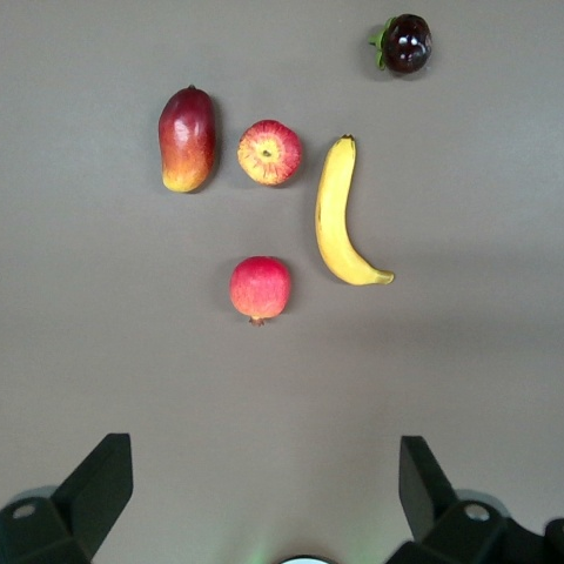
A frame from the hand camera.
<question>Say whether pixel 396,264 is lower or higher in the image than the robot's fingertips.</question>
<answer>higher</answer>
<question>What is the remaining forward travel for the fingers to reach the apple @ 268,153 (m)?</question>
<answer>0.370 metres</answer>
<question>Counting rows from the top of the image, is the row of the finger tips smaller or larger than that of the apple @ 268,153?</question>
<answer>larger</answer>
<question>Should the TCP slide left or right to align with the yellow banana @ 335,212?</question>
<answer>right</answer>
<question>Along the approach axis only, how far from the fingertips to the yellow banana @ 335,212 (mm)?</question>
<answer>402 millimetres</answer>
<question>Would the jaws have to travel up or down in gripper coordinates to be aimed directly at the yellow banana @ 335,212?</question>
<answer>up</answer>
